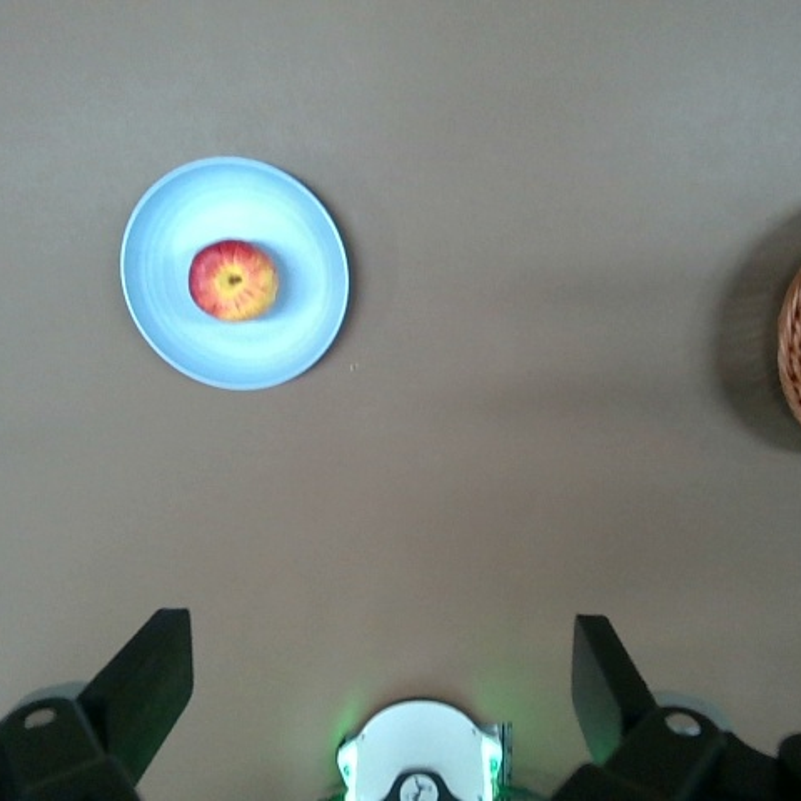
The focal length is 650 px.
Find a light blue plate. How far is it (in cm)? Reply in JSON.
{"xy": [209, 201], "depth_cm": 56.3}
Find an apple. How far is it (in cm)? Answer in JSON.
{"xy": [231, 274], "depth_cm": 52.1}
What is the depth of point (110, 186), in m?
0.560
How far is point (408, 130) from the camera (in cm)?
55.2
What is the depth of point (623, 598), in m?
0.691
